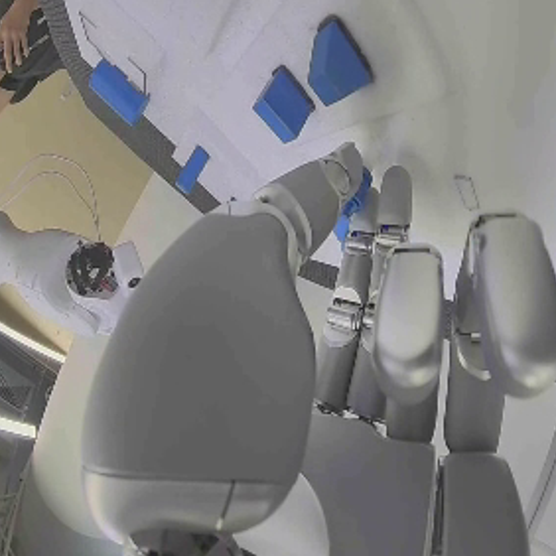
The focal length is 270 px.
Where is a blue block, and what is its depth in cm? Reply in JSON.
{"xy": [338, 68], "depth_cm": 7.7}
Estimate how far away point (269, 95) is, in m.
0.10
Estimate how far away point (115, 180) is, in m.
1.39
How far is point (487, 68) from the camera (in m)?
0.06
